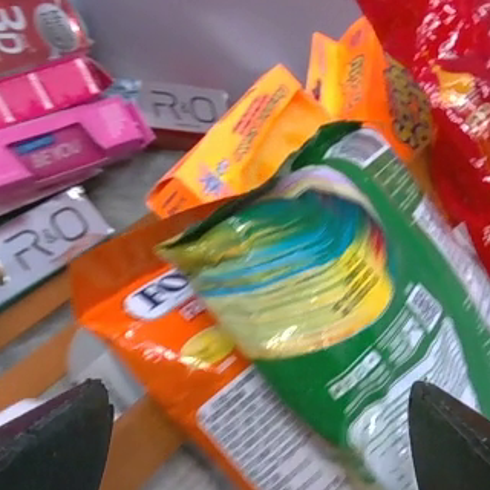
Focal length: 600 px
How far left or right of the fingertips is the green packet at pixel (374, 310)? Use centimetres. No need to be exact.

Right: 3 cm.

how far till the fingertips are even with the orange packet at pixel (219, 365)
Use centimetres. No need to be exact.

3 cm.

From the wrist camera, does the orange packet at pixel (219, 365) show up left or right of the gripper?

Left.

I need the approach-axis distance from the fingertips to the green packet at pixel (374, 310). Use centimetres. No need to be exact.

3 cm.

